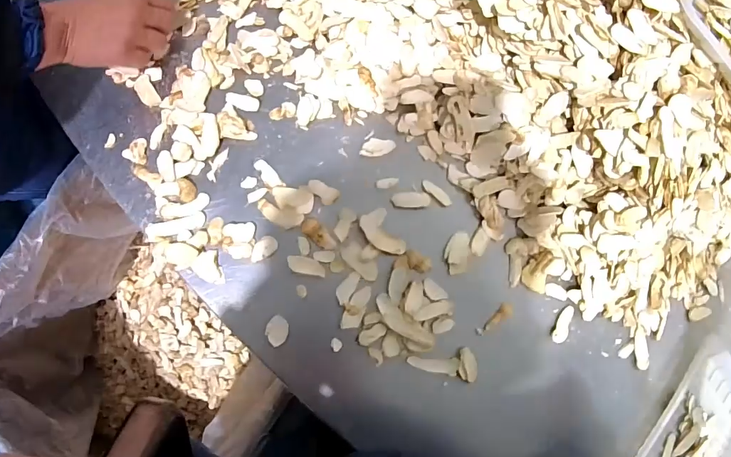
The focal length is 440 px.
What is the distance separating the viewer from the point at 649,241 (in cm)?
37.8

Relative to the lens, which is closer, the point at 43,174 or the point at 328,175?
the point at 328,175

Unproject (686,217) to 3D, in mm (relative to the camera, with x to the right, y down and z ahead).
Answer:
(331, -24, 364)

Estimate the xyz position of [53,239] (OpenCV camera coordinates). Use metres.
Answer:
(-0.465, -0.003, 0.529)

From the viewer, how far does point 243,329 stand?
38.2 centimetres

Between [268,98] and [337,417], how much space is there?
0.32m

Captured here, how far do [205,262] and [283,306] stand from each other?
8.4cm

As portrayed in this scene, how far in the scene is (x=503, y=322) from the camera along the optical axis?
0.41 meters

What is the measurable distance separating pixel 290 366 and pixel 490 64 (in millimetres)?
347

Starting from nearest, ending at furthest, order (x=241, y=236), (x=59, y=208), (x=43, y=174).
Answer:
(x=241, y=236)
(x=59, y=208)
(x=43, y=174)

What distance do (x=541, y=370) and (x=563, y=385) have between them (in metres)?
0.04

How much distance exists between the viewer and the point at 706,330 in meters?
0.45

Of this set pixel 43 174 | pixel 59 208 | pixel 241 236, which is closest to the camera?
pixel 241 236

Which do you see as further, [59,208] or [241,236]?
[59,208]

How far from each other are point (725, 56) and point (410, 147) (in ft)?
1.10

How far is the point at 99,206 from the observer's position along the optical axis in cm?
58.0

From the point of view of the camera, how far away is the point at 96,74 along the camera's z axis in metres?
0.41

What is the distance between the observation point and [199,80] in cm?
40.8

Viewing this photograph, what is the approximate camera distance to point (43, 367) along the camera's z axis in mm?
549

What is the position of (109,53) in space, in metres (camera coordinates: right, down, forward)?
(-0.230, -0.166, 0.323)

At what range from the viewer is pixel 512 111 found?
0.39 meters

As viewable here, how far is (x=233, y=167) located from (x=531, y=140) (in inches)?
11.22

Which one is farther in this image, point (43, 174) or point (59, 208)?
point (43, 174)
